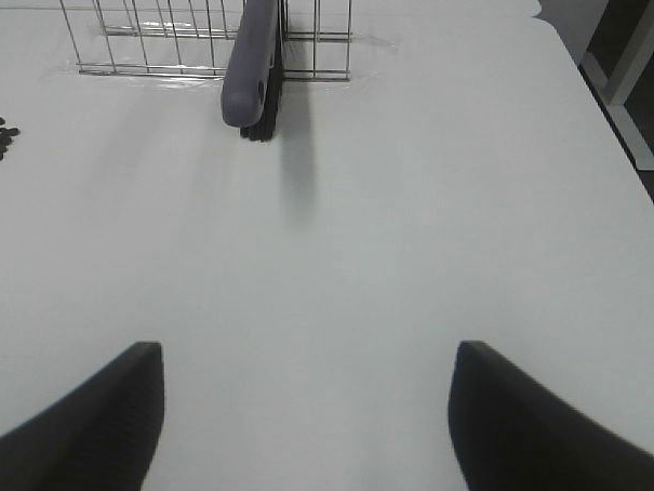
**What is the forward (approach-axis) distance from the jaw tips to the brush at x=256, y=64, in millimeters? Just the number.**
304

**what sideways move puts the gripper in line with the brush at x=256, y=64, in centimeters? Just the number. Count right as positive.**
-3.0

